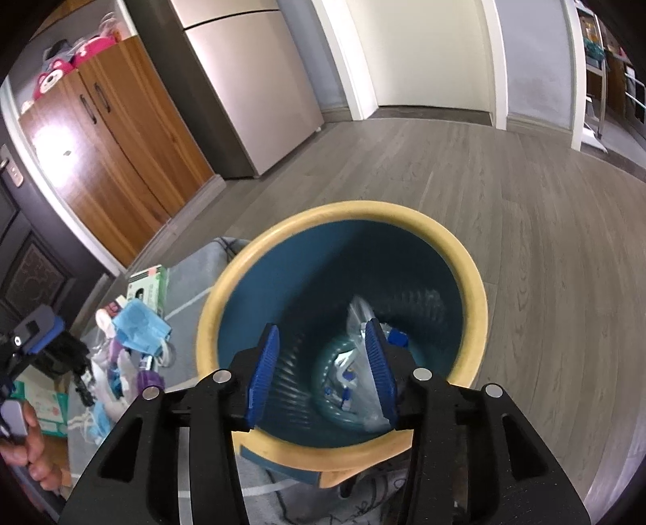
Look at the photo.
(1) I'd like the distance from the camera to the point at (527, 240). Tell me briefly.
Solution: Estimated at 443 mm.
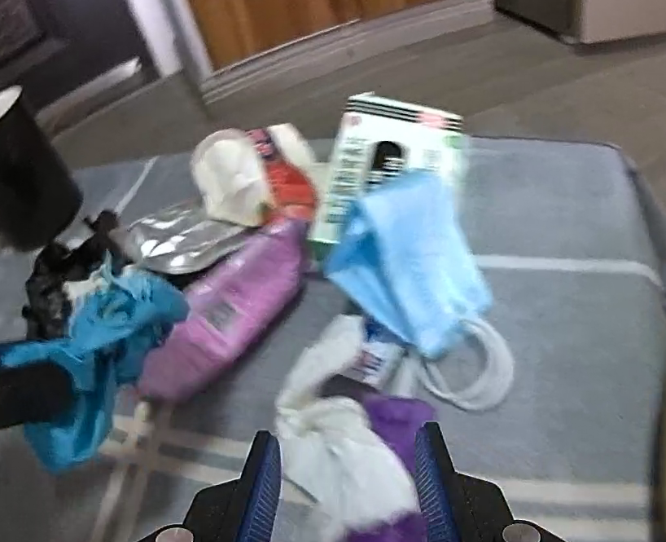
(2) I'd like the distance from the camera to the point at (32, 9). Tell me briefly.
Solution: Estimated at 997 mm.
